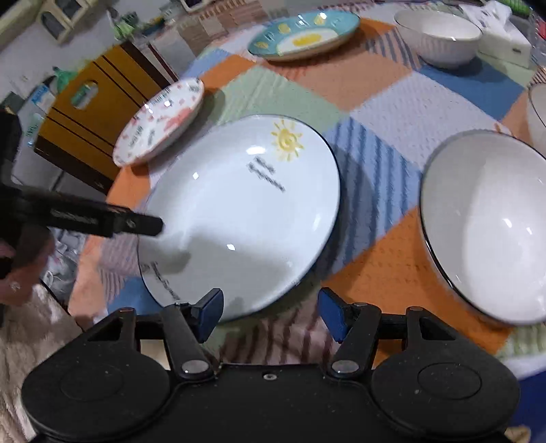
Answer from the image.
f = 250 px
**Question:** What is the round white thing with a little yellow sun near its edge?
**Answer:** It is a white plate decorated with a sun and some dark markings.

**Question:** The point at (x=320, y=337) or the point at (x=168, y=237), which one's closer?
**Answer:** Should be the point at (x=320, y=337).

**Question:** does the point at (x=427, y=79) sit closer to the lens than the point at (x=367, y=328) does
(Y/N)
**Answer:** N

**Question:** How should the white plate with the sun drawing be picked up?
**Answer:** Grip it gently by its rim.

**Question:** Of the spot at (x=81, y=102) and the point at (x=260, y=157), is the latter farther from the camera? (Y/N)
**Answer:** N

**Question:** Depth of the point at (x=215, y=101) from the viewer, in m?
**Answer:** Close to 0.354 metres.

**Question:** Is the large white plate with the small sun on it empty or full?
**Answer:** Empty

